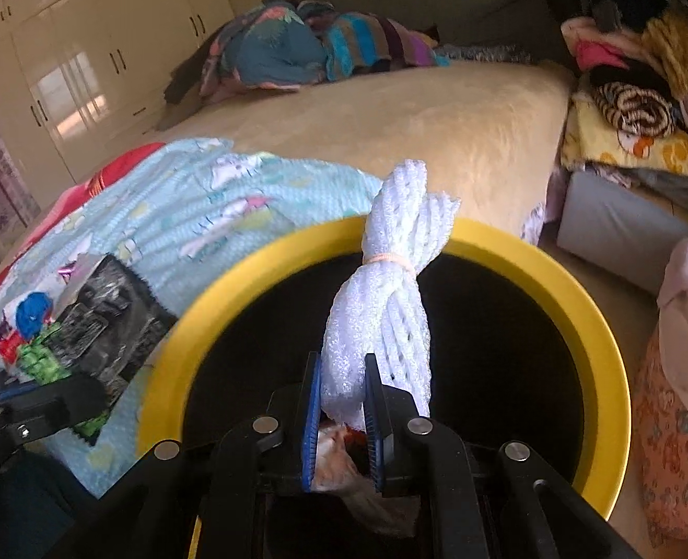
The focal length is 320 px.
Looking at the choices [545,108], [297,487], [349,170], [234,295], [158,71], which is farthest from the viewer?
[158,71]

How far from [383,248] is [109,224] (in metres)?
0.49

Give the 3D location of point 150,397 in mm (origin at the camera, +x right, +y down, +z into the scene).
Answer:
(-119, 72, 162)

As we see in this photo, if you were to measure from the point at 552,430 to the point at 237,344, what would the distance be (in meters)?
0.20

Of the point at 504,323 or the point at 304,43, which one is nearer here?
the point at 504,323

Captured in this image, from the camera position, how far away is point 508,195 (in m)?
0.49

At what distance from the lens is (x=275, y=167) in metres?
0.39

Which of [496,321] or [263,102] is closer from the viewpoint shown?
[496,321]

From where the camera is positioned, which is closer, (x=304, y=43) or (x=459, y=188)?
(x=459, y=188)

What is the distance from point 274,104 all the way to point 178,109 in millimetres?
820

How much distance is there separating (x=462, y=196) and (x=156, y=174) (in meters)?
0.55

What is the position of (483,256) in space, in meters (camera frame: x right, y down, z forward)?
(0.093, -0.015, 0.200)

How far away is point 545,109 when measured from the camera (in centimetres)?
53.1

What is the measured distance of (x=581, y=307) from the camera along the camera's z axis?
0.466 feet

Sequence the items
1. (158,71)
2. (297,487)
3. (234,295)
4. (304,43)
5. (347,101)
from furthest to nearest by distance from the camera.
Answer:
1. (158,71)
2. (304,43)
3. (347,101)
4. (234,295)
5. (297,487)

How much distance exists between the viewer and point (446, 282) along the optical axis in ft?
0.70

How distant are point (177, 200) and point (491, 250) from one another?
1.300ft

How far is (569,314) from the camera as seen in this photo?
146mm

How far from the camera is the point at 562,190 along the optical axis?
65.7 centimetres

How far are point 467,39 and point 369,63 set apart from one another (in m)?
0.57

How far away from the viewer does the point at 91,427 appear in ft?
0.30

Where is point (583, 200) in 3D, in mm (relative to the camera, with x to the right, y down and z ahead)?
(581, -193, 601)

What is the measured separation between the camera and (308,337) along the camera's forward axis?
0.21 m
